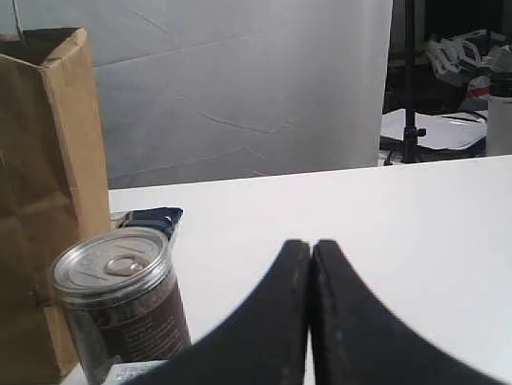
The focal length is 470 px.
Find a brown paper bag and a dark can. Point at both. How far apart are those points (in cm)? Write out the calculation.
Brown paper bag: at (46, 196), depth ≈ 35.9 cm
Dark can: at (119, 306), depth ≈ 27.4 cm
Offset in the image plane ≈ 10.6 cm
Depth offset = 35.9 - 27.4 = 8.5 cm
Distance = sqrt(offset in the image plane^2 + depth offset^2) = sqrt(10.6^2 + 8.5^2) = 13.6 cm
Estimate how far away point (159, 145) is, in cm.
105.1
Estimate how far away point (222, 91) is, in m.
1.02
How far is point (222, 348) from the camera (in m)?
0.07
